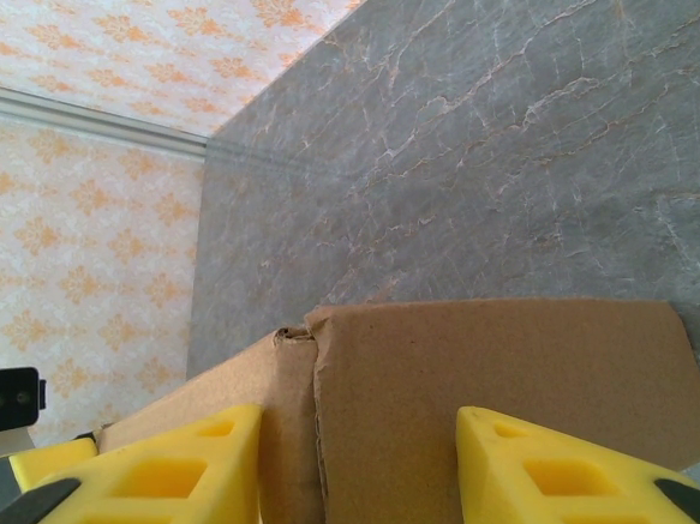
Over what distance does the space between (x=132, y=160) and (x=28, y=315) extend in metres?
0.289

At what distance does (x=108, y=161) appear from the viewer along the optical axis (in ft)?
2.541

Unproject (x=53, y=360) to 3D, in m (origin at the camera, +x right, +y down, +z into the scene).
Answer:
(-0.447, 0.148, 0.719)

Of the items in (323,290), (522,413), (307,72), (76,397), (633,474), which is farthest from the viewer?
(76,397)

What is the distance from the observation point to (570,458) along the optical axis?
0.070m

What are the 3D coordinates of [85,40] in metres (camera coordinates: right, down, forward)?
(-0.304, -0.256, 0.540)

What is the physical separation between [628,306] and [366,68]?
0.971ft

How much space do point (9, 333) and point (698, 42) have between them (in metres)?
0.836

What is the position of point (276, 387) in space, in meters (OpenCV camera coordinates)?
(-0.014, 0.024, 0.089)

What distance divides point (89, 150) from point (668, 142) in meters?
0.807

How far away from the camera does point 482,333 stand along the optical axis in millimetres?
110

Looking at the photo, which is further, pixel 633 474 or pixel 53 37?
pixel 53 37

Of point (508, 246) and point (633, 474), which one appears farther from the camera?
point (508, 246)

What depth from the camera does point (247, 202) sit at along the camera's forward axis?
0.585 m

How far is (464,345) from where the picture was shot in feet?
0.348

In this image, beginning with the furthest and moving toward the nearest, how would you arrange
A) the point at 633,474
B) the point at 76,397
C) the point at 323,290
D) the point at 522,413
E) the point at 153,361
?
the point at 153,361 > the point at 76,397 > the point at 323,290 > the point at 522,413 > the point at 633,474

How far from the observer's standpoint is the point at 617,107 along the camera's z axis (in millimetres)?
201

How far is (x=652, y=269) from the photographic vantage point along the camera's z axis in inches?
7.22

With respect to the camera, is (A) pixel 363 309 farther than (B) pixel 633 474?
Yes

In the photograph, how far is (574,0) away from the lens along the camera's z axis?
0.734 ft

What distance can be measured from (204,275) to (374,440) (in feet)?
2.175

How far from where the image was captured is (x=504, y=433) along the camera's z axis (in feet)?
0.262

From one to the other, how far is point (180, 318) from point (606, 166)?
2.475ft
